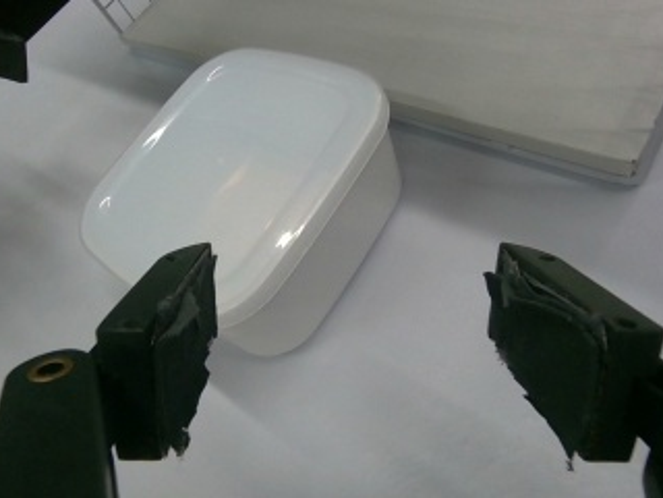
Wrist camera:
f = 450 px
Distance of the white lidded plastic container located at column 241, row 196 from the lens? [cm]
17.5 centimeters
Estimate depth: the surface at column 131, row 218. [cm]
18.8 centimeters
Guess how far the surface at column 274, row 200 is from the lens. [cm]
16.9 centimeters
